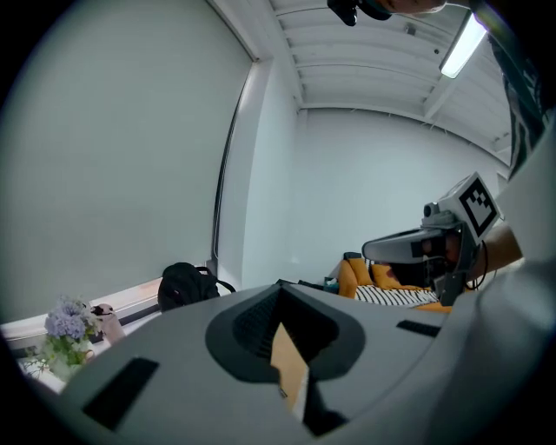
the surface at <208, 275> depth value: 21.2in
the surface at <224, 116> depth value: 29.3in
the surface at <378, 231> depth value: 53.1in
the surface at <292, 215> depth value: 65.8in
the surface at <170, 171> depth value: 20.7in
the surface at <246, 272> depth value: 36.3in
